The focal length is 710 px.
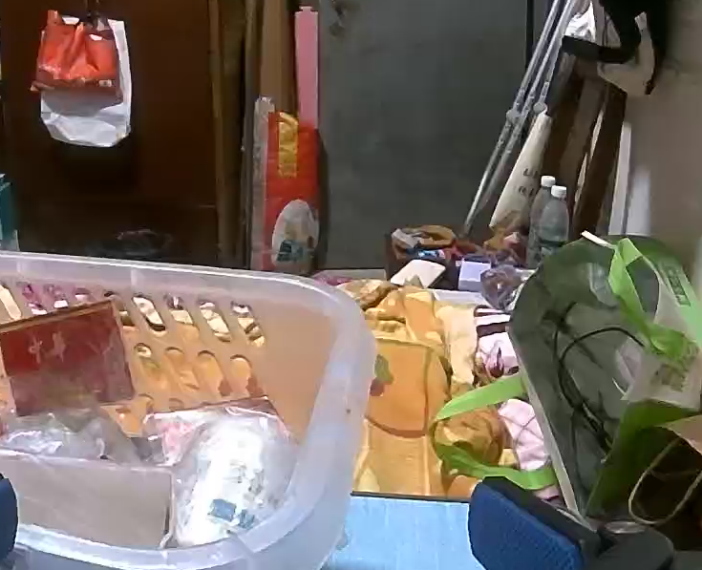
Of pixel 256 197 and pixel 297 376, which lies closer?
pixel 297 376

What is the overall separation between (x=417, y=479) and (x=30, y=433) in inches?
23.60

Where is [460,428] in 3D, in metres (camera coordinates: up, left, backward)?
(-0.168, -0.133, -0.833)

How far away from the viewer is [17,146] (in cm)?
237.6

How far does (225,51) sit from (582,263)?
6.181ft

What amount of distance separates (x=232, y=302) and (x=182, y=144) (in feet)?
7.06

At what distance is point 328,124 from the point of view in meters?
2.64

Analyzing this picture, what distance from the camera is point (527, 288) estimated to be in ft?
2.66

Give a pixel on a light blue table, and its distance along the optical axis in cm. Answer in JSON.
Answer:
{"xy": [407, 564], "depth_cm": 33.5}

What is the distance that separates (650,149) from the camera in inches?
50.55

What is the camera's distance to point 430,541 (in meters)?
0.35

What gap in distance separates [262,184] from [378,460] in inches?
72.94

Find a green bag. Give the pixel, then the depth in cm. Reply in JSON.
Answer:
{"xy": [616, 363], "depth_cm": 94.7}

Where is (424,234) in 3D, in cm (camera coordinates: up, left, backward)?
(12.4, -18.2, -175.1)

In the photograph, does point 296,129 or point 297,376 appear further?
point 296,129

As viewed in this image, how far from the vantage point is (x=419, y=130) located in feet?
8.65

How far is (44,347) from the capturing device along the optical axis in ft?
1.05

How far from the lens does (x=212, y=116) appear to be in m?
2.33

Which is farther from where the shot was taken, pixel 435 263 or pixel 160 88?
pixel 160 88
